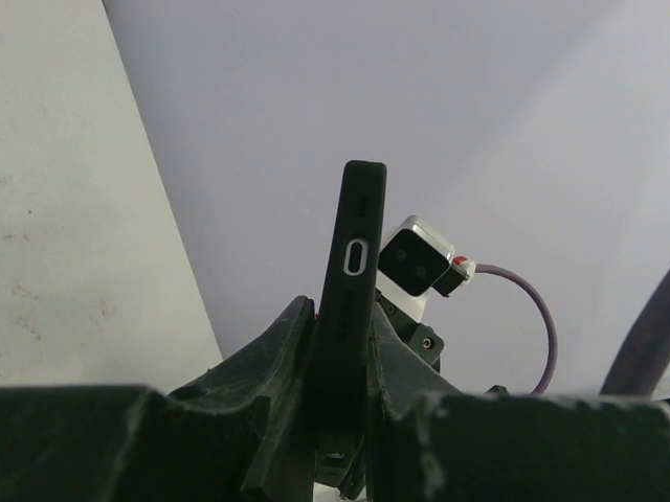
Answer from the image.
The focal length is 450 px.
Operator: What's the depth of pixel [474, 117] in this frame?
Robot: Around 777 mm.
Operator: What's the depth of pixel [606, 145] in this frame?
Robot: Around 784 mm.
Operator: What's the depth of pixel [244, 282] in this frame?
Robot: Around 816 mm.
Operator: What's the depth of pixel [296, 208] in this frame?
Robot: Around 799 mm.
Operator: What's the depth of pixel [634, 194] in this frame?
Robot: Around 795 mm.
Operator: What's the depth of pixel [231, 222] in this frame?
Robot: Around 804 mm.
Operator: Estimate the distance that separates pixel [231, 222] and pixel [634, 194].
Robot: Around 728 mm.
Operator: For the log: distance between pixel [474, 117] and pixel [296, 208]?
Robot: Around 348 mm.
